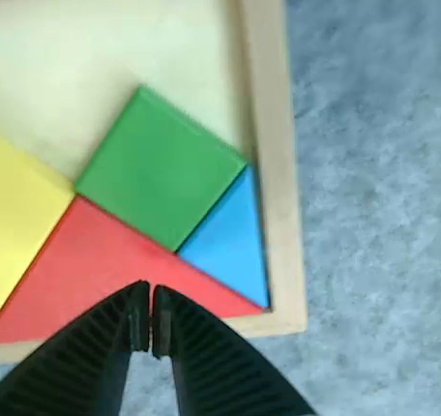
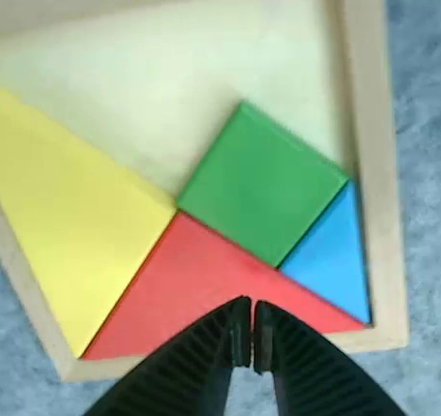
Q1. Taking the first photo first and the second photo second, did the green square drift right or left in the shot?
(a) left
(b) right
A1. b

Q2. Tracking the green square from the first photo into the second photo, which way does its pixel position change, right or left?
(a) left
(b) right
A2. b

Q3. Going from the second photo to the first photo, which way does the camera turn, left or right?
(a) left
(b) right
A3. b

